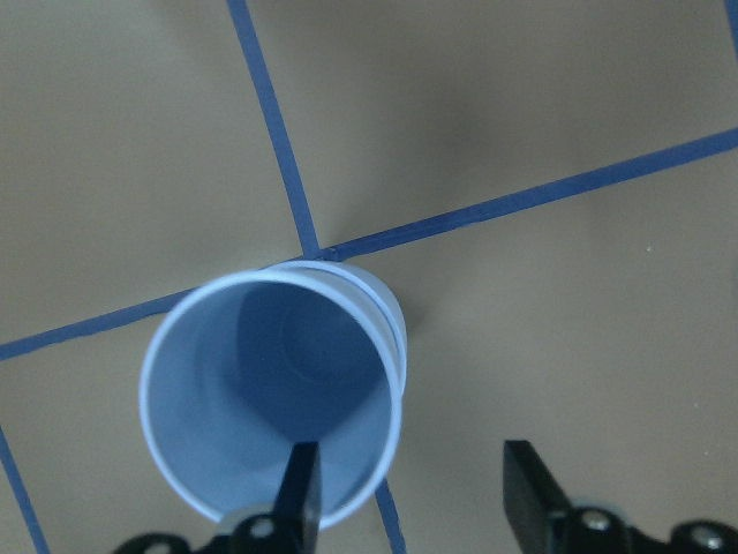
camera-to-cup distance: 30 cm
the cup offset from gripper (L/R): left by 6 cm
